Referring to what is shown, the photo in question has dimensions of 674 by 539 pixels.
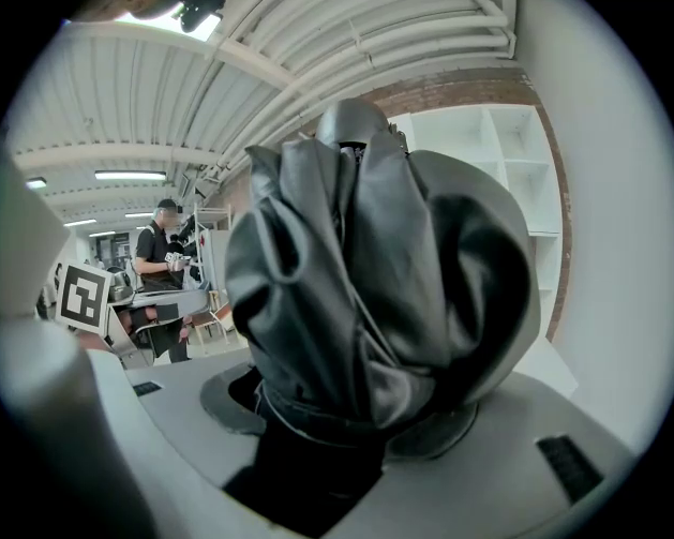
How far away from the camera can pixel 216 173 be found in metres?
2.11

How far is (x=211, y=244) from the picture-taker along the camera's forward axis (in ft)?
5.95

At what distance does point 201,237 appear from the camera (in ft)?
6.27

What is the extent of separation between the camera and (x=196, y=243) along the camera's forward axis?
2.02 meters

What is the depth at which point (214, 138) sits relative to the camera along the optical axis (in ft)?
5.29

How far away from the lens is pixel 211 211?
2.23 meters

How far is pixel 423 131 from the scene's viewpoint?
0.68 meters

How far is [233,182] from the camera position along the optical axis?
2.37 meters

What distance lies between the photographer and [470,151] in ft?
2.08
